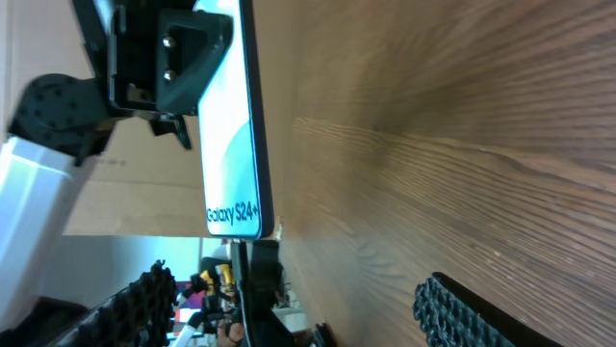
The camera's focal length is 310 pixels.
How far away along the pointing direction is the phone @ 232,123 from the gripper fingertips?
About 8.6 centimeters, forward only.
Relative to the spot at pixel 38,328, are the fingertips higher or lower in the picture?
In the picture, the fingertips appear higher than the spot at pixel 38,328.
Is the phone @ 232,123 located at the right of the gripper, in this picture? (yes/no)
no
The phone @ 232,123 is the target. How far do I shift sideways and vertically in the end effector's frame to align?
It's 3.8 centimeters to the left and 2.6 centimeters up.
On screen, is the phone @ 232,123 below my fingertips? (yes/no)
No.
